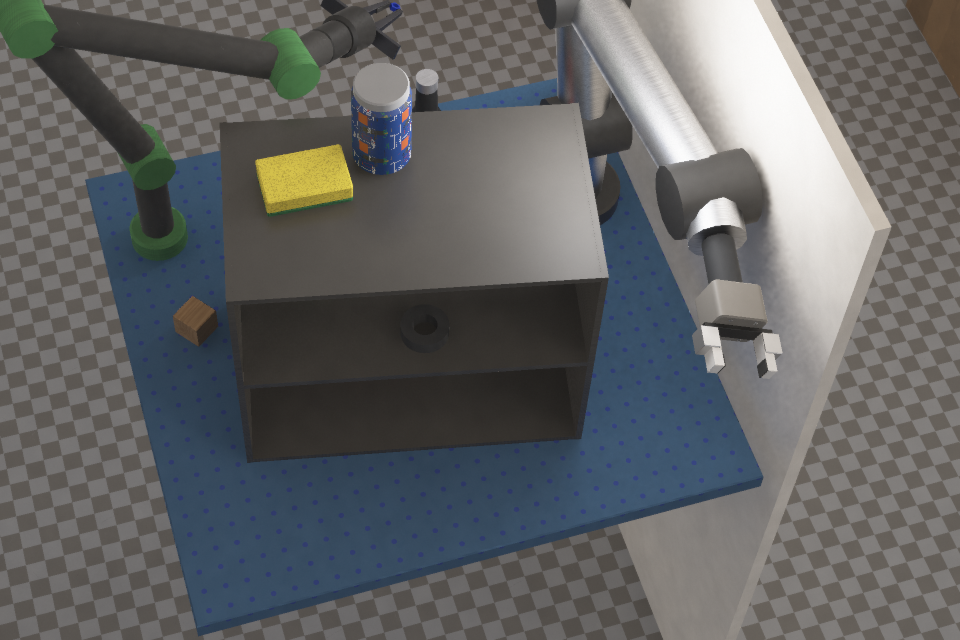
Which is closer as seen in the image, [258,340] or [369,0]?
[258,340]

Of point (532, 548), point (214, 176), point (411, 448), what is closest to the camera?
point (411, 448)

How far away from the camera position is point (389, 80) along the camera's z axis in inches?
86.02

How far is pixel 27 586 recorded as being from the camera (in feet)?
10.92

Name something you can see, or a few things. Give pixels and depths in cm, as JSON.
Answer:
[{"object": "sponge", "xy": [304, 180], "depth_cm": 223.0}, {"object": "jar", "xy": [381, 118], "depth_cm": 218.0}]

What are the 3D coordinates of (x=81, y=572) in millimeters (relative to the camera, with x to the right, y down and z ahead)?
(-718, 455, 3348)

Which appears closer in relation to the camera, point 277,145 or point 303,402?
point 277,145

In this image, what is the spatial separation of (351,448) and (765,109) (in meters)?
0.71

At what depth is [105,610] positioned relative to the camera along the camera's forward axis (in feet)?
10.86

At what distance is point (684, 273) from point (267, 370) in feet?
2.28

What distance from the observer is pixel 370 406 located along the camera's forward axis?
2.53m

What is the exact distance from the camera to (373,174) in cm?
227.6

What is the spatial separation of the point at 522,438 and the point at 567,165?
41.5 cm

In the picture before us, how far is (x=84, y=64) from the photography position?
2.31 metres

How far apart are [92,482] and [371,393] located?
109.2cm

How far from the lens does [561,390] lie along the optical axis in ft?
8.38

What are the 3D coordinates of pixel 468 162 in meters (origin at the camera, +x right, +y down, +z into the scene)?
(-0.014, -0.194, 2.292)

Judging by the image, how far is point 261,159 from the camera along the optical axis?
7.367ft
